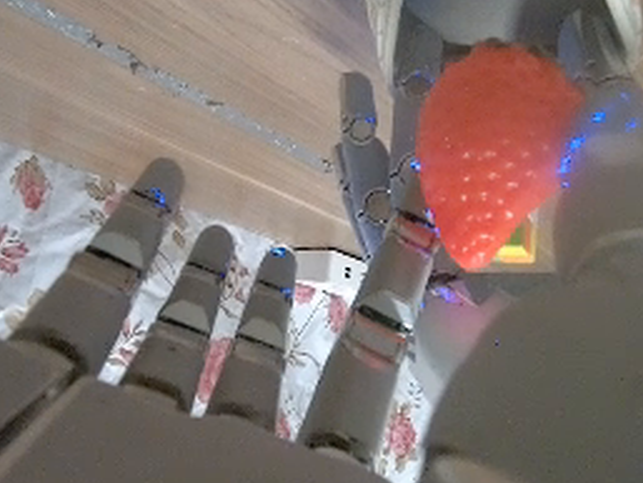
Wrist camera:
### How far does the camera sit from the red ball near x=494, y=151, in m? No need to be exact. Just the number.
0.13

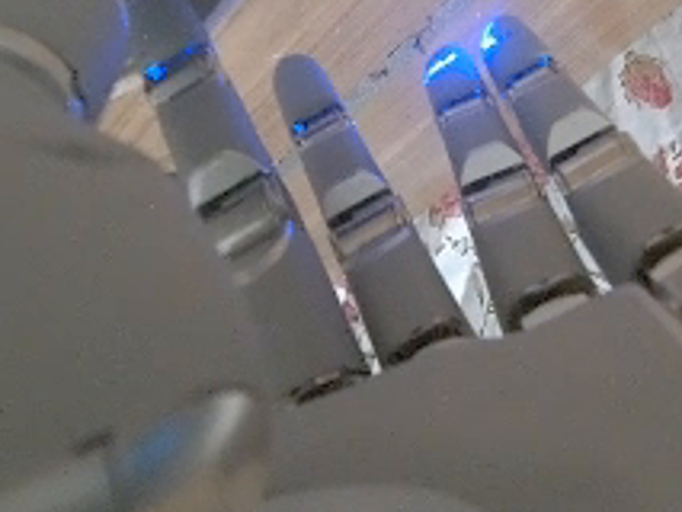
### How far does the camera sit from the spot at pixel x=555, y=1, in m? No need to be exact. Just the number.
0.36

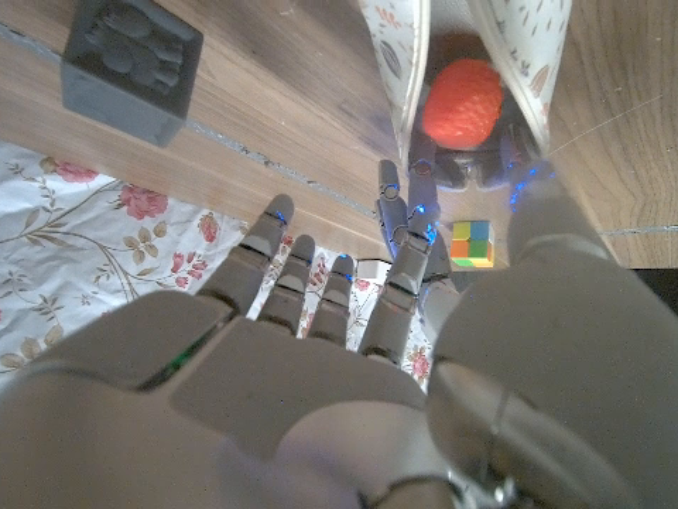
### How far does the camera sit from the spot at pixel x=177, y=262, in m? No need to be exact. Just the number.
0.51

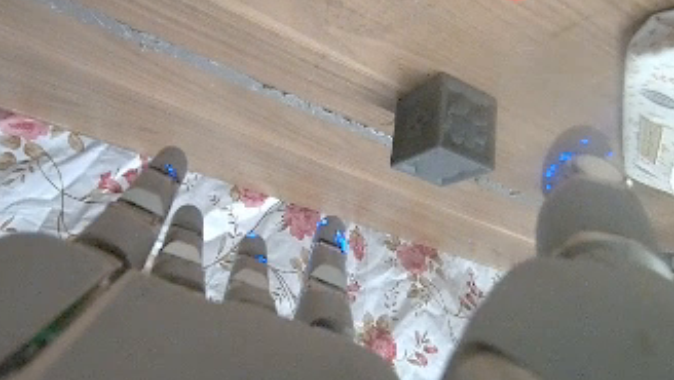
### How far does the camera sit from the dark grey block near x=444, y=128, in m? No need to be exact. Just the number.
0.32

